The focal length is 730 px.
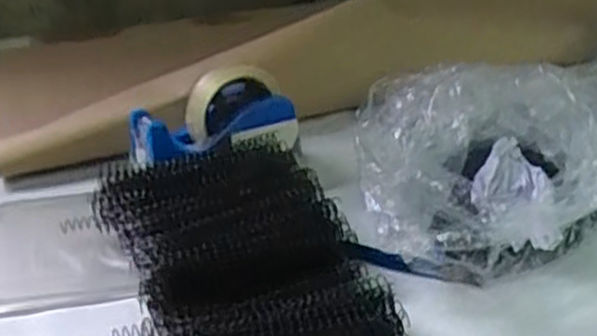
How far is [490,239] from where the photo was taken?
506 millimetres

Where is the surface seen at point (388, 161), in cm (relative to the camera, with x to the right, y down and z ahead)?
(7.3, -0.6, 58.6)

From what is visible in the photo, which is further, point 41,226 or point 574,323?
point 41,226

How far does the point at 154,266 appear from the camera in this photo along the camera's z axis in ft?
1.727

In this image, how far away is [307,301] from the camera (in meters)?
0.498

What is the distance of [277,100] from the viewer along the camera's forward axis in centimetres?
69.2

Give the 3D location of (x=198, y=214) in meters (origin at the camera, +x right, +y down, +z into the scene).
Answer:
(-0.075, 0.035, 0.549)

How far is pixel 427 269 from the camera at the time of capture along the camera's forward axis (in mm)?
561

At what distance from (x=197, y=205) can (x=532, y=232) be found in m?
0.254

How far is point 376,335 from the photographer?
0.470 m

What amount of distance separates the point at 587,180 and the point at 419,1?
1.351ft

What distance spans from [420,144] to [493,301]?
0.135 metres

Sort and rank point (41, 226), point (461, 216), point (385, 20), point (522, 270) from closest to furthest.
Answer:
1. point (461, 216)
2. point (522, 270)
3. point (41, 226)
4. point (385, 20)

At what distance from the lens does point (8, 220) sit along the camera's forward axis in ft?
2.204

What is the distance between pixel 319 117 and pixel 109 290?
35.4 cm

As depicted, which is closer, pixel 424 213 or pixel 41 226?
pixel 424 213

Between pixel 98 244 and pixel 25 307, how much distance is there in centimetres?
8.3

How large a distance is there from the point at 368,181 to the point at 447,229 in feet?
0.223

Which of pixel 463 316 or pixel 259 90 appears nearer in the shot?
pixel 463 316

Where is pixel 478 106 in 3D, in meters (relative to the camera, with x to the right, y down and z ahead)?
(0.157, -0.054, 0.629)

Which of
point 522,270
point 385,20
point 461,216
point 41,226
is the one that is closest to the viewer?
point 461,216

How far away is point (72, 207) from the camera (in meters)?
0.638

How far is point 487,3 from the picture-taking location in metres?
0.954
